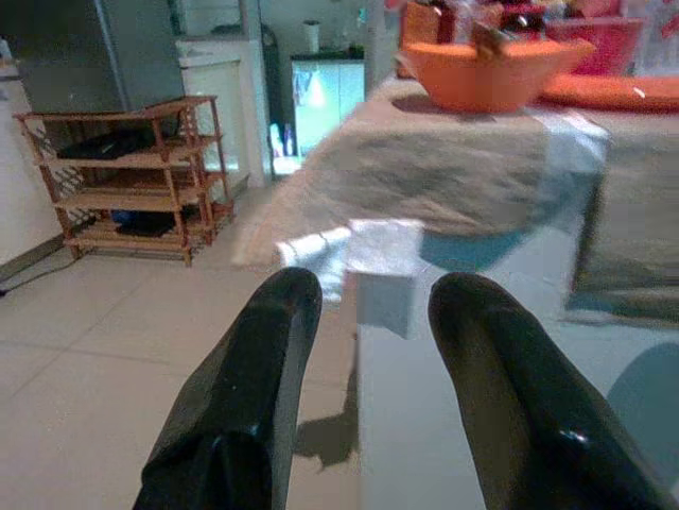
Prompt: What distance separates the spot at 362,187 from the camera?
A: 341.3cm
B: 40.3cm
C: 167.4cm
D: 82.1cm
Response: B

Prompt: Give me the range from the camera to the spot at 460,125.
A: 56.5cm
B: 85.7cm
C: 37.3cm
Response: C

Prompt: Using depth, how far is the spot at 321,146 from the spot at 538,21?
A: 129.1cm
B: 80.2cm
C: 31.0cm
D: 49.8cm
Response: D

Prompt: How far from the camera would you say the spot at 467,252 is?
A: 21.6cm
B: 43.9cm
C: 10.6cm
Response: B

